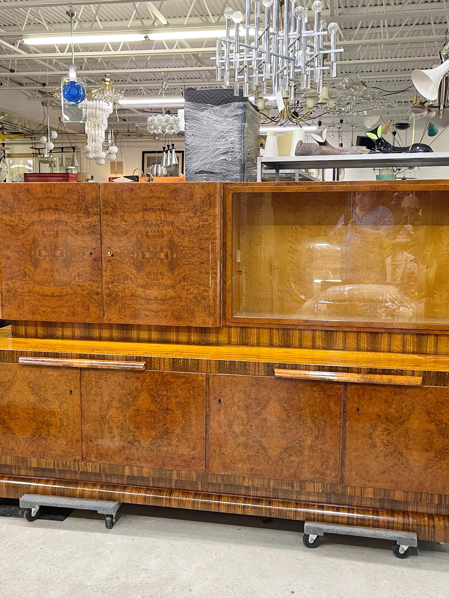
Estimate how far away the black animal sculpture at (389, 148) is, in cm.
297.5
